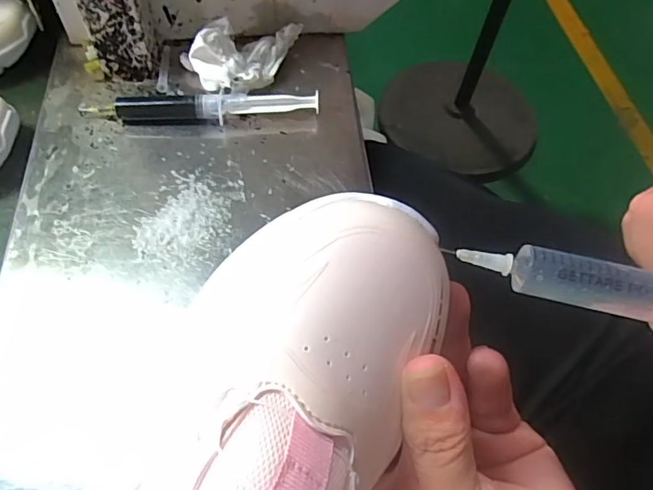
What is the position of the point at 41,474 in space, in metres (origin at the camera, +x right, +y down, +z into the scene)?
(-0.142, 0.115, 0.240)

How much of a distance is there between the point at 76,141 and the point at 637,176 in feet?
4.112

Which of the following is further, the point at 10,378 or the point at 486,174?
the point at 486,174

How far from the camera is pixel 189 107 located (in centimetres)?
35.2

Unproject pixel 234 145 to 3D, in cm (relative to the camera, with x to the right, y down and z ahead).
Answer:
(-6.6, -7.1, 35.2)

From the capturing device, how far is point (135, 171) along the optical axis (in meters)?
0.335

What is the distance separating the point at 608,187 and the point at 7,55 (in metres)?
1.219

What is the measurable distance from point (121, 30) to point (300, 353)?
30.3 centimetres

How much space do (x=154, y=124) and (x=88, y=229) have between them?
0.313ft

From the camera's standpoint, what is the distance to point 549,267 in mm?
171

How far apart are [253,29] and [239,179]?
0.146m

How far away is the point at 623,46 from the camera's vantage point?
6.344 feet

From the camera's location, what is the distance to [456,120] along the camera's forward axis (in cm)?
128.6

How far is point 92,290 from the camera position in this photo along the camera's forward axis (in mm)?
291

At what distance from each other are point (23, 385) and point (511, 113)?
127.8 cm

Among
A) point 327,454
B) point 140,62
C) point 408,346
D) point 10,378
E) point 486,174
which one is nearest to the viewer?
point 327,454

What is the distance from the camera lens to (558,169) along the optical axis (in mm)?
1239

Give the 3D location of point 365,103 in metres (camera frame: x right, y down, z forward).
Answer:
(0.077, -0.285, 1.015)

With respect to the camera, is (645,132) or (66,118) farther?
(645,132)

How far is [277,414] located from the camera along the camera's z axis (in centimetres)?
13.6

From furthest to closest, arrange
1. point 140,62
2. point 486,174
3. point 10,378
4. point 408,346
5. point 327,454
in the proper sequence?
point 486,174 → point 140,62 → point 10,378 → point 408,346 → point 327,454

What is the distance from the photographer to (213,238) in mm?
313
